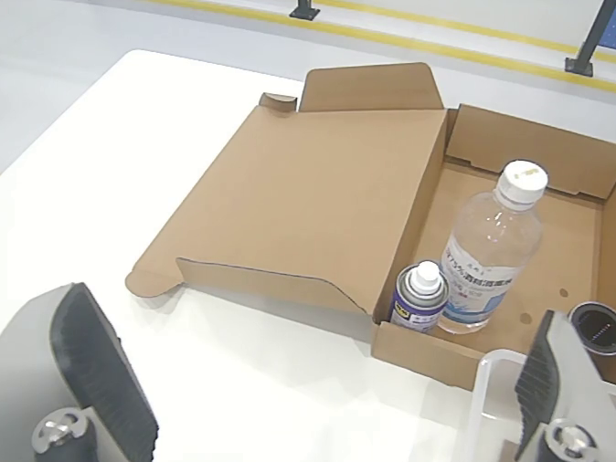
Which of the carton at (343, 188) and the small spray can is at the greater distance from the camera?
Looks like the carton.
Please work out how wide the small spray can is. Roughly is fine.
I'd estimate 4 cm.
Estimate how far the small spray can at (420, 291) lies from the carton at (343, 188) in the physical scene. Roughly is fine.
That's roughly 18 cm.
